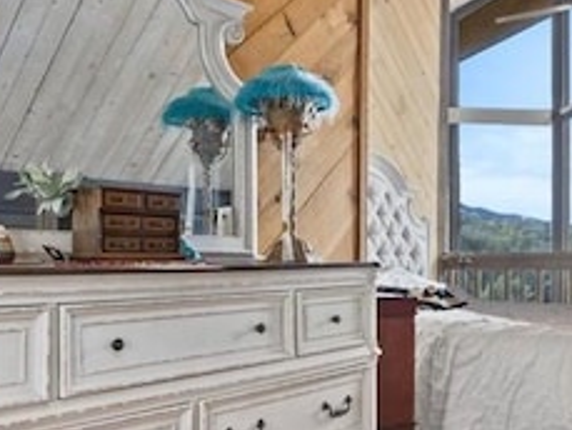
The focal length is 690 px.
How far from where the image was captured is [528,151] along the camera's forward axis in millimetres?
6011

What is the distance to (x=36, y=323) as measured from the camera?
154 centimetres

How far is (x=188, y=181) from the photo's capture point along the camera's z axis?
8.05 ft

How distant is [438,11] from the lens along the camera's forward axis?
18.0ft

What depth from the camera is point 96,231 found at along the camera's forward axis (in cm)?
202

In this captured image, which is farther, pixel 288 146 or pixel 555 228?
pixel 555 228

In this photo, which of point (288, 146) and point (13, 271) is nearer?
point (13, 271)

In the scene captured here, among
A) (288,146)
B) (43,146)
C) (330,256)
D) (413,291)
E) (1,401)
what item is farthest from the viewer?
(413,291)

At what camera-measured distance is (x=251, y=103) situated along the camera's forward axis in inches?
97.1

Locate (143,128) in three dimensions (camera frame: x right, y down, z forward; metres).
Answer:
(-0.43, -0.27, 2.35)

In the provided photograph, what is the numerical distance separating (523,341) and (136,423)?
181 centimetres

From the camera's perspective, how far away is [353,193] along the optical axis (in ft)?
9.92

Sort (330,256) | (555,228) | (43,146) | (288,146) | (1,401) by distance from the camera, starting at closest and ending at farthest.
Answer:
(1,401)
(43,146)
(288,146)
(330,256)
(555,228)

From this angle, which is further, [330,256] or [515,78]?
[515,78]

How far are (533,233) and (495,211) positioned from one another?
15.1 inches

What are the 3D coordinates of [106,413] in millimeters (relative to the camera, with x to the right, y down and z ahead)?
(-388, 449, 1625)

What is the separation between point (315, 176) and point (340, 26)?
2.15ft

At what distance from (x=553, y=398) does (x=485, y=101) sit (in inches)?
157

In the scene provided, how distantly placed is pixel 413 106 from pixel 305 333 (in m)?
3.46

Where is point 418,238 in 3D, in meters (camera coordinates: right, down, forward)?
(1.00, 0.18, 5.00)

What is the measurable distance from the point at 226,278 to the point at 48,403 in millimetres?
531

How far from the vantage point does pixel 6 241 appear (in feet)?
6.55

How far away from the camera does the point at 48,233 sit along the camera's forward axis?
6.86ft
